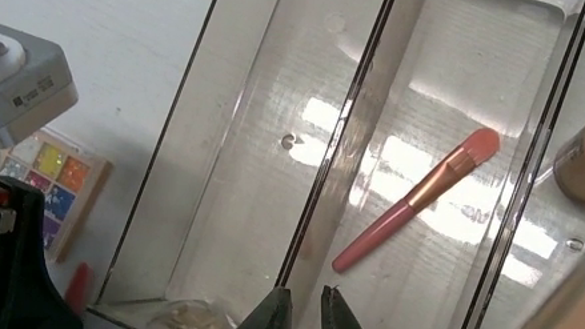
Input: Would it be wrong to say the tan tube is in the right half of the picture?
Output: No.
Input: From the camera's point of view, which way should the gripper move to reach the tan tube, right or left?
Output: Right.
